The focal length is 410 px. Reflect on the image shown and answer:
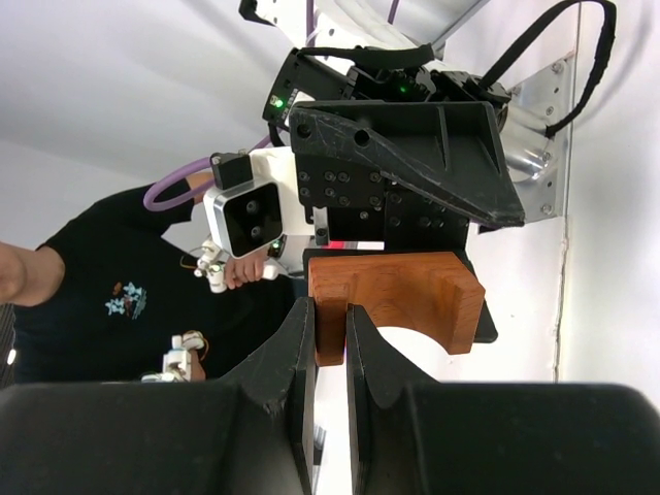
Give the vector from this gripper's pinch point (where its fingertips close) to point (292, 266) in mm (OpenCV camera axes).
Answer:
(-124, 17, 986)

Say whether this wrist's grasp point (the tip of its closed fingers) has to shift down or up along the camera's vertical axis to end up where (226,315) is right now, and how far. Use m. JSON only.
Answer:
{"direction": "down", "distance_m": 0.135}

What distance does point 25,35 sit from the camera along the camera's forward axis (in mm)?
1101

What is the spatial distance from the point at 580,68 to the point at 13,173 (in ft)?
7.376

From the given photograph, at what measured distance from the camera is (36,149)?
188.1cm

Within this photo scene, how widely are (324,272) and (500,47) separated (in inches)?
23.72

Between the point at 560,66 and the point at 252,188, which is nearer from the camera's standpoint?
the point at 252,188

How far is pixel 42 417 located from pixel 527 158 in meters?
0.506

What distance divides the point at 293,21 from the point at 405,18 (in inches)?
19.52

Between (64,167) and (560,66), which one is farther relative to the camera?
(64,167)

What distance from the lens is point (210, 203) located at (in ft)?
0.804

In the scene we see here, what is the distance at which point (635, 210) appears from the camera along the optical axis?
0.367m

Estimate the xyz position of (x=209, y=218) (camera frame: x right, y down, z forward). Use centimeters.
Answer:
(-8.0, -2.2, 25.4)

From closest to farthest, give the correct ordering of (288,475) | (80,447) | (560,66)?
(80,447)
(288,475)
(560,66)

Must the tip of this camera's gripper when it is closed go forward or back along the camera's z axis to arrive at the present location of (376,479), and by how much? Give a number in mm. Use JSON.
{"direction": "back", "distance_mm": 86}

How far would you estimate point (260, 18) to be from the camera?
44.8 centimetres

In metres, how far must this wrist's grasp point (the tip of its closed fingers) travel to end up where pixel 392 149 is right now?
0.082

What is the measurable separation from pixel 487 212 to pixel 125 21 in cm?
114.5

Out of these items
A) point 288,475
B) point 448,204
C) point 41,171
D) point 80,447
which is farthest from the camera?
point 41,171

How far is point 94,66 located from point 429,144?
1334 millimetres

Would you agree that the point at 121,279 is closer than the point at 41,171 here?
Yes

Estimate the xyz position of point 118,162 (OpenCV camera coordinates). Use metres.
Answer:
(-1.014, -0.417, 1.859)

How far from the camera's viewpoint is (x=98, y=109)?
1415 millimetres

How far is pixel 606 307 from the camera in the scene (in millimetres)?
369

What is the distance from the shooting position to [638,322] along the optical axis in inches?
13.44

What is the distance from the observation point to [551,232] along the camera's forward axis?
17.40 inches

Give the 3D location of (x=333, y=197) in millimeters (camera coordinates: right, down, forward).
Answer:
(-2, -33, 241)
